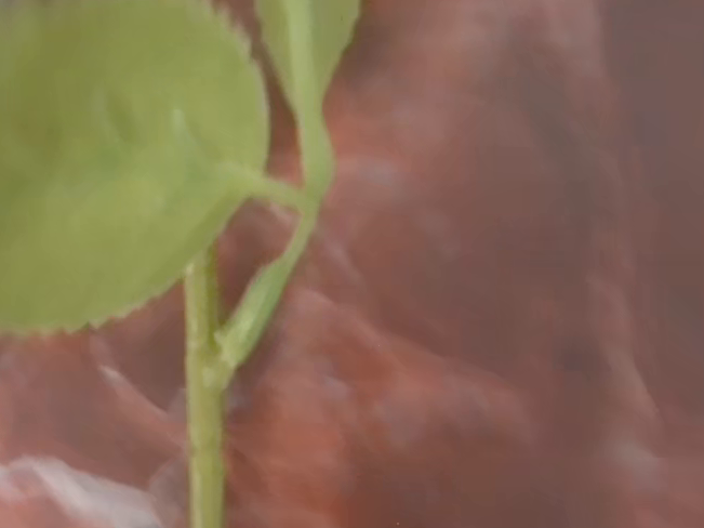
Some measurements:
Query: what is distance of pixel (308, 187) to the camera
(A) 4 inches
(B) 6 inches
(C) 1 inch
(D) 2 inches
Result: A
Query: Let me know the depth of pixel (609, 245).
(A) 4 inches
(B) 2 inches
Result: A
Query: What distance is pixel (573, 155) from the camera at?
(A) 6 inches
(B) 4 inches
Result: B
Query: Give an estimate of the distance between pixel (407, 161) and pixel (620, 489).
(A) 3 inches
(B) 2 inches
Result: B
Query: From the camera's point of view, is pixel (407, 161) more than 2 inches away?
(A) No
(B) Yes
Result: B
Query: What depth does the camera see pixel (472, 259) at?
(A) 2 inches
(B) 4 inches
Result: B
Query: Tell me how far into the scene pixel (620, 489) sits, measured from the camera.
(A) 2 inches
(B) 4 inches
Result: B
